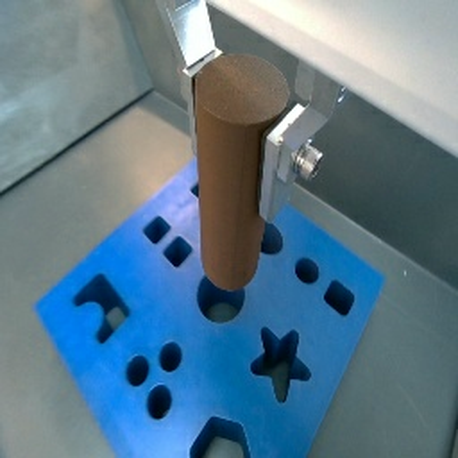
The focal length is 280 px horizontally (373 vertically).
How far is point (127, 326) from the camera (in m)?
0.236
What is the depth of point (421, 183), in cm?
29.2
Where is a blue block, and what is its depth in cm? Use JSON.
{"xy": [169, 380], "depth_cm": 21.4}
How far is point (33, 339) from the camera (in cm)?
28.4
